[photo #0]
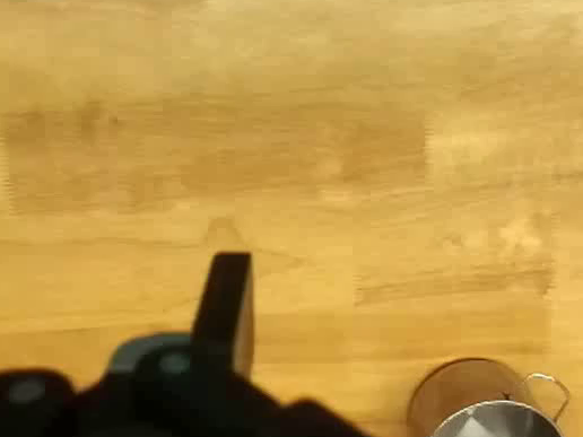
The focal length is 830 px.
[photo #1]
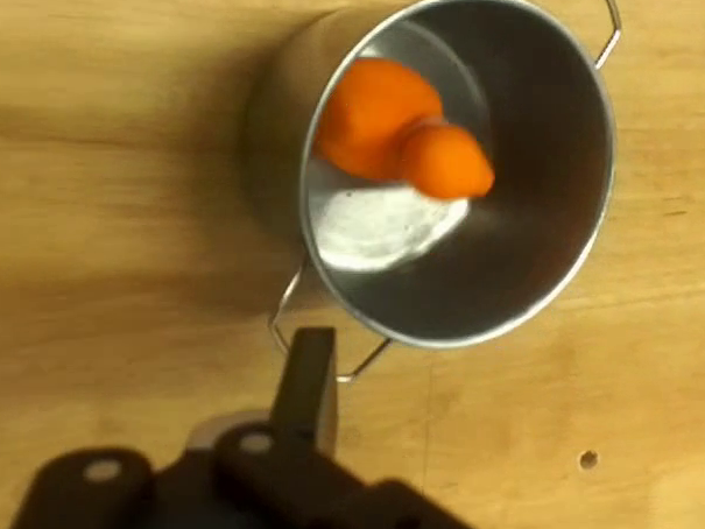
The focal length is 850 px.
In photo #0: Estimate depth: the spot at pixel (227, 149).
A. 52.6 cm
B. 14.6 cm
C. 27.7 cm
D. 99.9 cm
A. 52.6 cm
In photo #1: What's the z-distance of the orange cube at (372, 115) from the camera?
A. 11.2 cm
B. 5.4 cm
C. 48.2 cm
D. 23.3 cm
D. 23.3 cm
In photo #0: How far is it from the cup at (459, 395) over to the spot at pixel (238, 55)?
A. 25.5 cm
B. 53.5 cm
A. 25.5 cm
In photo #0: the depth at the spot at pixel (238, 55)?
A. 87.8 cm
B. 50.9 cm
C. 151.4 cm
B. 50.9 cm
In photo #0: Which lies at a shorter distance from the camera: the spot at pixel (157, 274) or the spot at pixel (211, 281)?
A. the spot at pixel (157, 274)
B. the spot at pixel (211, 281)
B. the spot at pixel (211, 281)
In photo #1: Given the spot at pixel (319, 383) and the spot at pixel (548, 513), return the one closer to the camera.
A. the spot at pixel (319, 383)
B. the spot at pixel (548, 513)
A. the spot at pixel (319, 383)
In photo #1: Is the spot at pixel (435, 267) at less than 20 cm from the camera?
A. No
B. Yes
A. No
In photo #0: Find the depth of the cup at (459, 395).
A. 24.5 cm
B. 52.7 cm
B. 52.7 cm
